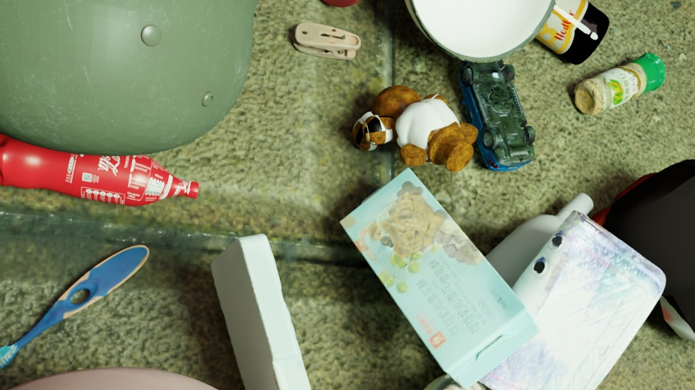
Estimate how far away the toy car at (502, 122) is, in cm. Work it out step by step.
Endpoints: (481, 63), (516, 169)
True size ≈ 10.9 cm
Apparent size = √((516 - 481)² + (169 - 63)²) = 112 px
Focal length ≈ 690 px
Depth = focal length × true size / apparent size = 690 × 10.9 / 112 = 67.2 cm
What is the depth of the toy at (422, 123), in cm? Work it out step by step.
Endpoints: (354, 124), (473, 154)
True size ≈ 10.6 cm
Apparent size = √((473 - 354)² + (154 - 124)²) = 123 px
Depth = focal length × true size / apparent size = 690 × 10.6 / 123 = 59.5 cm
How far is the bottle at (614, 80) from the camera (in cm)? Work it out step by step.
Endpoints: (575, 104), (664, 65)
True size ≈ 10.6 cm
Apparent size = √((664 - 575)² + (104 - 65)²) = 97 px
Depth = focal length × true size / apparent size = 690 × 10.6 / 97 = 75.4 cm
